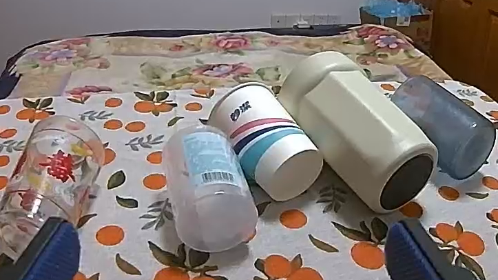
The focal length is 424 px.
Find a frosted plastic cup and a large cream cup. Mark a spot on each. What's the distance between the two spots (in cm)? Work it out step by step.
Frosted plastic cup: at (209, 180), depth ≈ 26.6 cm
Large cream cup: at (358, 128), depth ≈ 31.0 cm
Gap across the image ≈ 11.3 cm
Depth gap = 31.0 - 26.6 = 4.4 cm
Total distance = √(gap across the image² + depth gap²) = √(11.3² + 4.4²) = 12.1 cm
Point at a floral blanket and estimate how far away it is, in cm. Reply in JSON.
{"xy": [209, 57], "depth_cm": 134.7}
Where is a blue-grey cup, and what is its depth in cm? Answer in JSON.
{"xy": [444, 124], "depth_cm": 34.7}
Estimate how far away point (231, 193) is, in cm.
26.3
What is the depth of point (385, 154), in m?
0.28
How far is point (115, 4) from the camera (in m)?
2.14
